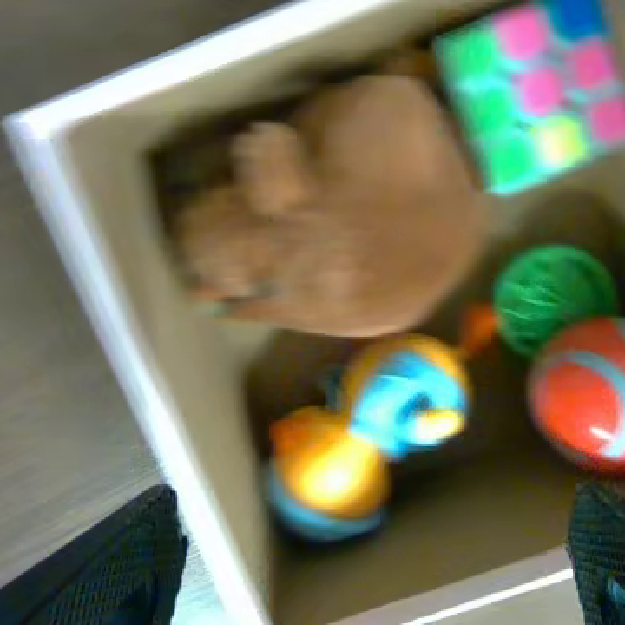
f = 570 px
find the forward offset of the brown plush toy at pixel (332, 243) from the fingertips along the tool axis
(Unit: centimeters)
About 9.7 cm, forward only.
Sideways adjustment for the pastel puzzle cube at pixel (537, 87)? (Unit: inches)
Just about 2.1 in to the right.
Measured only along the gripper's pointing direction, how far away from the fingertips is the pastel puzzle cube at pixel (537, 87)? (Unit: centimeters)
Roughly 14.0 cm.
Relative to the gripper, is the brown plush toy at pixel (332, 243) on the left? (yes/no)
yes
